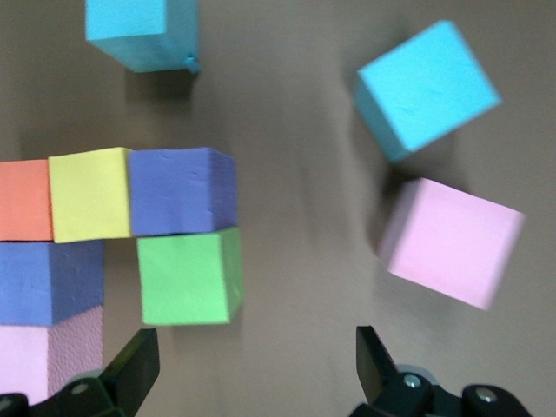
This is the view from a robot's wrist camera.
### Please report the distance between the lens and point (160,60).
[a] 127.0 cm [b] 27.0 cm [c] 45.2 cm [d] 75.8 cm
[b]

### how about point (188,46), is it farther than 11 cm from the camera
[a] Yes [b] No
[a]

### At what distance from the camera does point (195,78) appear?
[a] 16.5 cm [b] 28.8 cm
[b]

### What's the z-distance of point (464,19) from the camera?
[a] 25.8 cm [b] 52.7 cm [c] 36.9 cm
[a]

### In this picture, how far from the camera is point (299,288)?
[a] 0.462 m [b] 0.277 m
[b]

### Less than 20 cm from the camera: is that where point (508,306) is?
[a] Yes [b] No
[b]

